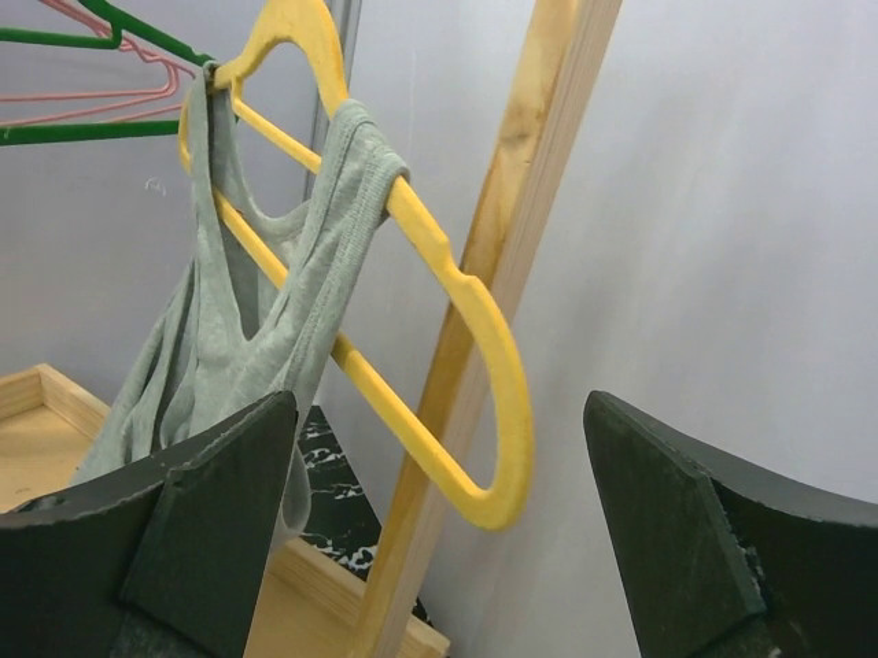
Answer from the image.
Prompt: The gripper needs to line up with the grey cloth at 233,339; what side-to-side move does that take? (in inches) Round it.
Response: 5 left

